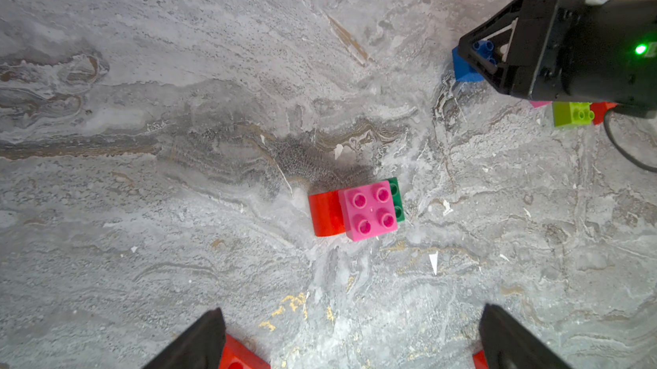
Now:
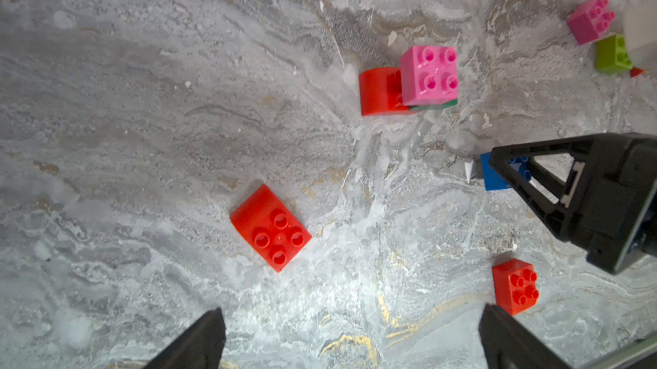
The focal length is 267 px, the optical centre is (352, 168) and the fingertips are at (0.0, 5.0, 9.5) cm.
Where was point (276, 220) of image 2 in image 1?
out of view
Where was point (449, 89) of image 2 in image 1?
[386, 225]
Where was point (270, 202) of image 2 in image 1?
[225, 357]
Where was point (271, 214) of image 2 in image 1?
out of view
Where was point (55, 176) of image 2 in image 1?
out of view
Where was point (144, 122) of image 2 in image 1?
[92, 298]
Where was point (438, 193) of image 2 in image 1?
[404, 293]
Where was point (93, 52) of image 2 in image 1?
[36, 242]
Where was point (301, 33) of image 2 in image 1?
[244, 170]
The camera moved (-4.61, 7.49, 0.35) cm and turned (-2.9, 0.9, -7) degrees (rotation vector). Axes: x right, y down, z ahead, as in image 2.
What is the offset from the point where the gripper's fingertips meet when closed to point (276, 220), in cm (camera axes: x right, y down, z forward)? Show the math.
Match in image 1: out of view, so can't triangulate
Estimated depth ~ 17.3 cm
Right of the camera ~ -4.9 cm
Down from the camera ~ 3.2 cm
From the fingertips = (right, down, depth) - fingertips = (-4.9, 3.2, 17.3) - (0.0, 5.0, 9.5) = (-4.9, -1.8, 7.8) cm
If I closed now, would that point be between the fingertips? no
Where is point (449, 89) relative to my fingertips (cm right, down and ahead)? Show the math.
Match in image 1: (386, 225)
Lens distortion: small
Without the rotation = (386, 225) rotated by (2.9, -0.9, 7) degrees = (375, 214)
Shift in y = 214 - 89 = 125 px
Pixels from centre = 214 - 168 = 46 px
Depth = (focal length * move down - pixels from centre * move ahead) / shift = (267 * 7.49 - 46 * 0.35) / 125 = (1999.83 - 16.1) / 125 = 1983.73 / 125 = 15.9 cm
Right of the camera ~ 5.7 cm
Down from the camera ~ -4.4 cm
From the fingertips = (right, down, depth) - fingertips = (5.7, -4.4, 15.9) - (0.0, 5.0, 9.5) = (5.7, -9.4, 6.4) cm
If I closed now, would that point be between the fingertips? no
